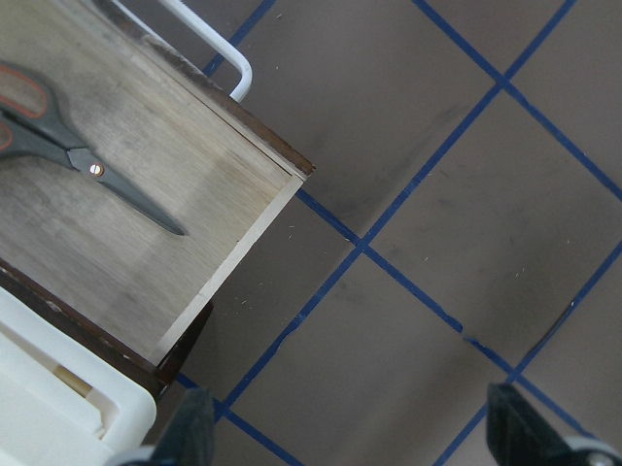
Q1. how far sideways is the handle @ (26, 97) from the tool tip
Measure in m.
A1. left 0.232

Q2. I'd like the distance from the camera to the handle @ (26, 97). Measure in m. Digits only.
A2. 0.342

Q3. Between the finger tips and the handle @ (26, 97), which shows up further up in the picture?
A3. the handle @ (26, 97)

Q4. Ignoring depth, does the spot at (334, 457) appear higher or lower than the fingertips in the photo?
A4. lower

